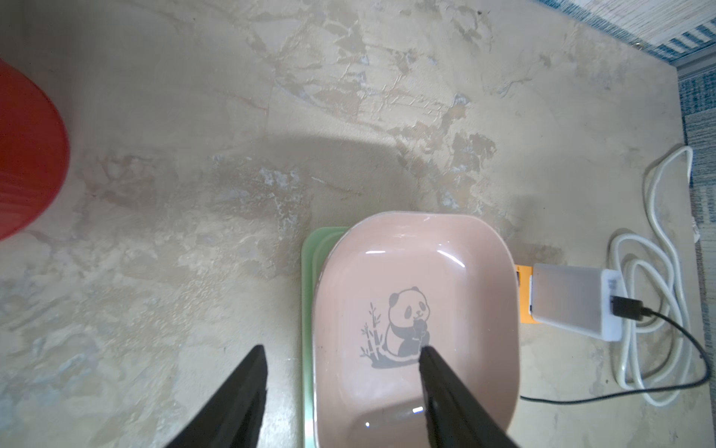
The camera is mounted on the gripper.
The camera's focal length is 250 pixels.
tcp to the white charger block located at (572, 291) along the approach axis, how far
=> approximately 10 cm
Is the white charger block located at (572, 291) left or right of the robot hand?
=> right
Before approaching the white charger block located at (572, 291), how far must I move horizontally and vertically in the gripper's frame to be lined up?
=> 19 cm right, then 6 cm down
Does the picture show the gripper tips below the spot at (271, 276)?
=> yes
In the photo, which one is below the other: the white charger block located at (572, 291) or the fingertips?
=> the fingertips
